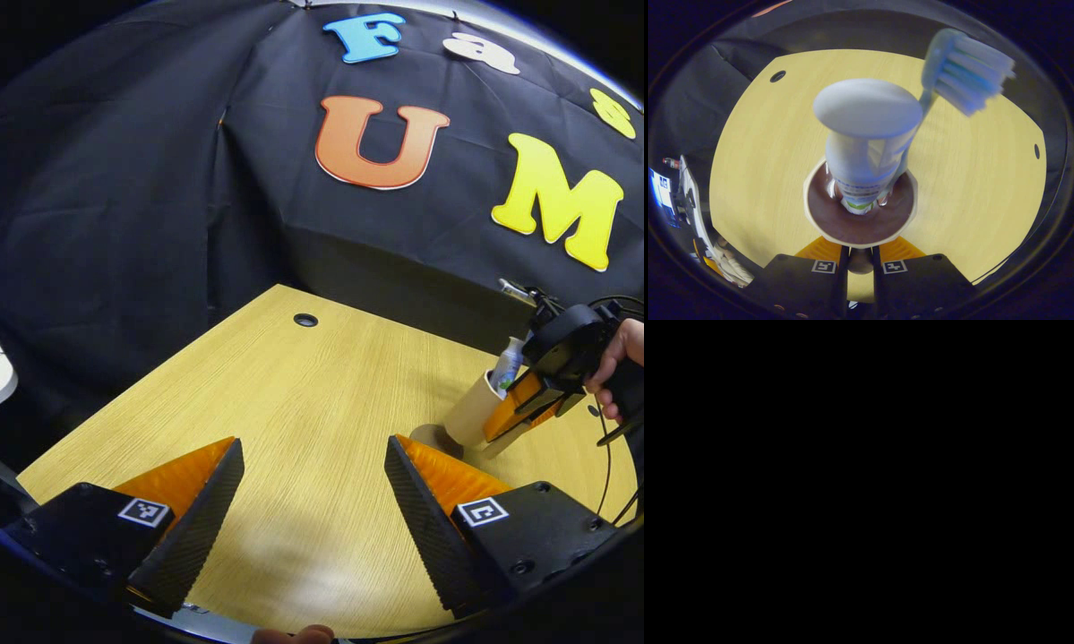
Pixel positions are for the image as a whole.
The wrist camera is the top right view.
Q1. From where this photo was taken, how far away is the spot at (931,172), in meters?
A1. 0.212 m

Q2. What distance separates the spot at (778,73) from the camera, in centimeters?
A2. 29.5 cm

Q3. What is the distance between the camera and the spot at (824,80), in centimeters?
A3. 26.6 cm

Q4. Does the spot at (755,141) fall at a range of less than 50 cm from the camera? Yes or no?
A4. Yes

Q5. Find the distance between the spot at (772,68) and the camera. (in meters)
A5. 0.310 m

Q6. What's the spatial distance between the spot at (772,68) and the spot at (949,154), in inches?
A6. 22.5 in

